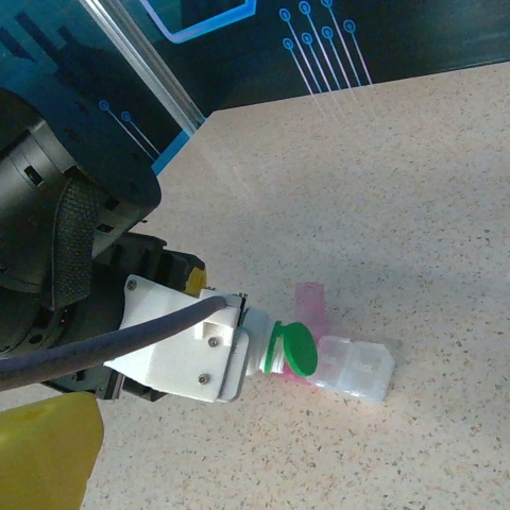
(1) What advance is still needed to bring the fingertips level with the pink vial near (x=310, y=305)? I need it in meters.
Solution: 0.237
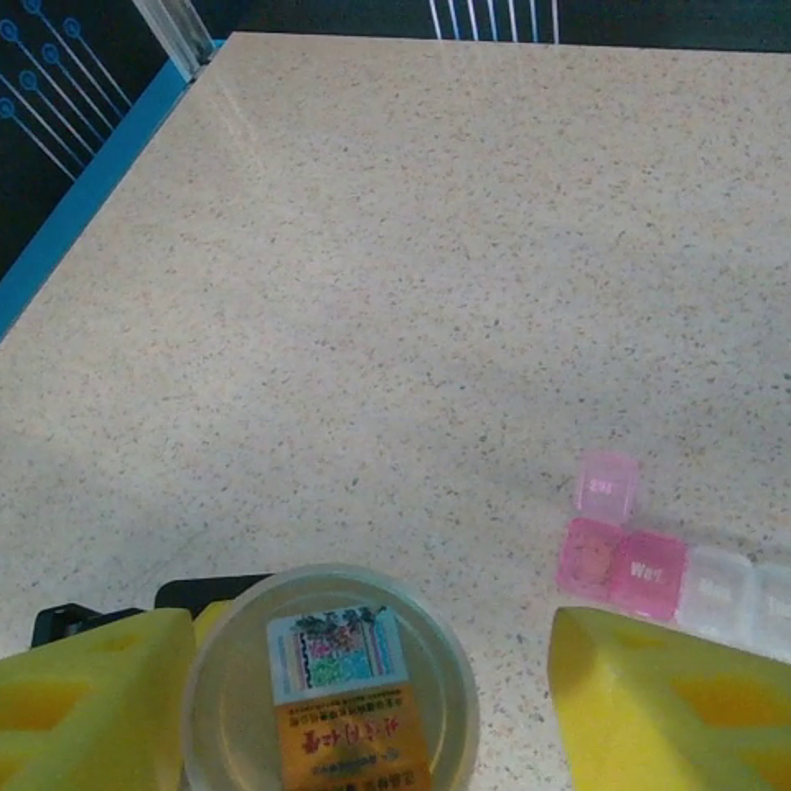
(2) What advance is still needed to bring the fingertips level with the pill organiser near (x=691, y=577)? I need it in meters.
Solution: 0.171
